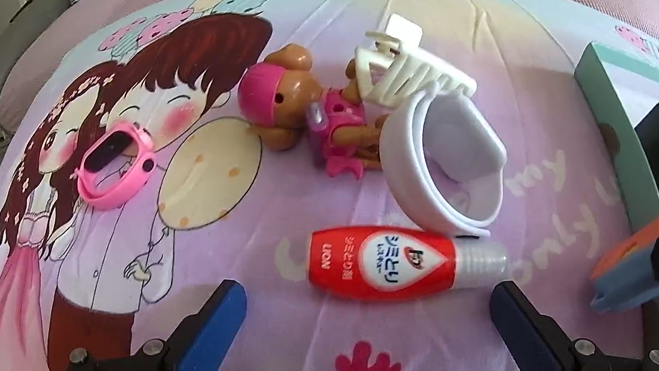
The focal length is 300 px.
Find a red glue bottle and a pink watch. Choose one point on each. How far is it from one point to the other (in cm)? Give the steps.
Red glue bottle: at (360, 263), depth ≈ 10.0 cm
Pink watch: at (125, 134), depth ≈ 13.9 cm
Difference across the image ≈ 15.8 cm
Depth difference = 13.9 - 10.0 = 3.9 cm
Distance = sqrt(difference across the image^2 + depth difference^2) = sqrt(15.8^2 + 3.9^2) = 16.3 cm
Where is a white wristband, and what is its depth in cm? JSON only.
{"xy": [442, 122], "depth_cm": 11.5}
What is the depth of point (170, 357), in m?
0.061
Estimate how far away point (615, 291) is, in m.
0.086
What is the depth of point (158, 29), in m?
0.205
